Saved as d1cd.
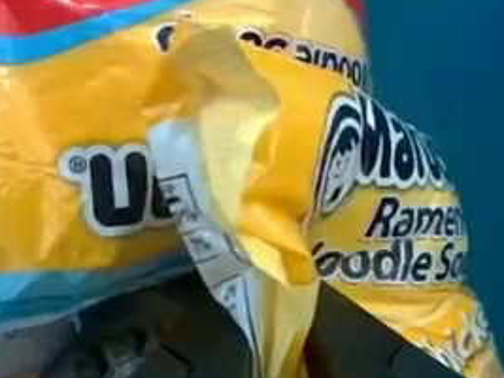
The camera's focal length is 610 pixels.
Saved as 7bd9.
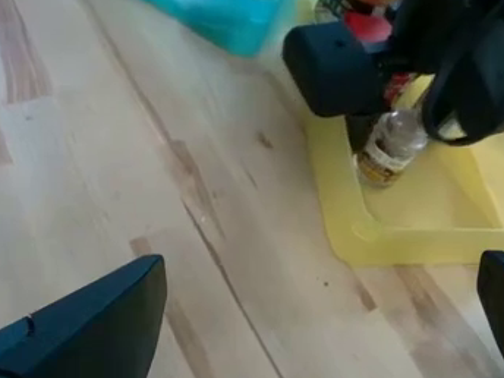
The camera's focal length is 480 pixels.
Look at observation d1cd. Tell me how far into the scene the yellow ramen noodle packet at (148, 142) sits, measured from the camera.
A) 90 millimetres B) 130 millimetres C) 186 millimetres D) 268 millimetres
A)

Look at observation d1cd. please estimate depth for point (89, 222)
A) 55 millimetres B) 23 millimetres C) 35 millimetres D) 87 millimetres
D)

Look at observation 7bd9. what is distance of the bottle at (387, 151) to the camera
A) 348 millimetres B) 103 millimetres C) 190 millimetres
A)

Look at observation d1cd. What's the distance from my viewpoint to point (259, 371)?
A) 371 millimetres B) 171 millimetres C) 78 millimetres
C)

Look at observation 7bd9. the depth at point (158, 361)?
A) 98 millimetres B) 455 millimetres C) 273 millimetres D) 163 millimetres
C)

